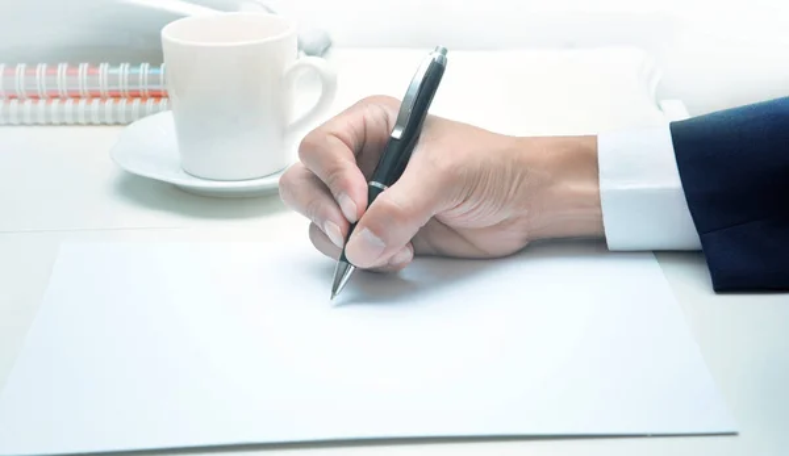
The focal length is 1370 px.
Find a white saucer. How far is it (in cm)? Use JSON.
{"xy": [165, 162], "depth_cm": 78.8}
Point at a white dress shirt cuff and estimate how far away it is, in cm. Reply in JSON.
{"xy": [643, 192], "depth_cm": 72.9}
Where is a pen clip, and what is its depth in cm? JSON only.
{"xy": [416, 91], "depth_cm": 69.3}
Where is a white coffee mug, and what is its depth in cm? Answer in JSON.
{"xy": [237, 92], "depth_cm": 74.6}
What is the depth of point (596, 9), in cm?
102.6
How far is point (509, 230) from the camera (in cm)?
71.7
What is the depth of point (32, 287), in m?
0.677
